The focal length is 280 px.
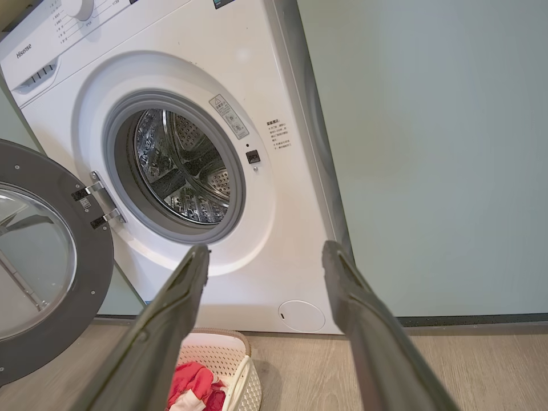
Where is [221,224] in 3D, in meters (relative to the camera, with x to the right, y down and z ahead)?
(-0.114, 0.041, 0.604)

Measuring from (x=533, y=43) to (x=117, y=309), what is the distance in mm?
1117

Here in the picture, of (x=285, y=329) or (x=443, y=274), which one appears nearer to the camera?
(x=443, y=274)

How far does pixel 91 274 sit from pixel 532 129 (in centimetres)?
83.5

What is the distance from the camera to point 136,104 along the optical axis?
50.5cm

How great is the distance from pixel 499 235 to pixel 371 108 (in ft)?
0.962

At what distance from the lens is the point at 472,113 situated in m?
0.382

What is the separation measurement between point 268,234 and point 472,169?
354 mm

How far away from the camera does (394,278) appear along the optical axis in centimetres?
54.2

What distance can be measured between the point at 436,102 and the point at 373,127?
0.084 meters

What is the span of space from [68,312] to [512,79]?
34.07 inches

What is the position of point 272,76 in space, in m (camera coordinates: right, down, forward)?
(-0.002, -0.190, 0.409)

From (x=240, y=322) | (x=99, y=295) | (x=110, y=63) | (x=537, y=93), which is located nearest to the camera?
(x=537, y=93)

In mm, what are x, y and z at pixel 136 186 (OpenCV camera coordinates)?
(-328, -44, 655)

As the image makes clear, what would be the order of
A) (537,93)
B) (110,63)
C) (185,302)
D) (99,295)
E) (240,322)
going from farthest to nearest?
(240,322) → (99,295) → (110,63) → (537,93) → (185,302)

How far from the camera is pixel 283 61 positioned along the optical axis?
15.77 inches

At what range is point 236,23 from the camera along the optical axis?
39.5 cm

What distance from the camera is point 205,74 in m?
0.436

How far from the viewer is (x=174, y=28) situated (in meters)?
0.419

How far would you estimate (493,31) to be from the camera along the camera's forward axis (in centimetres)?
33.5

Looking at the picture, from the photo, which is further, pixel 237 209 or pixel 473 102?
pixel 237 209

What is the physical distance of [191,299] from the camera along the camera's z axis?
0.078 metres
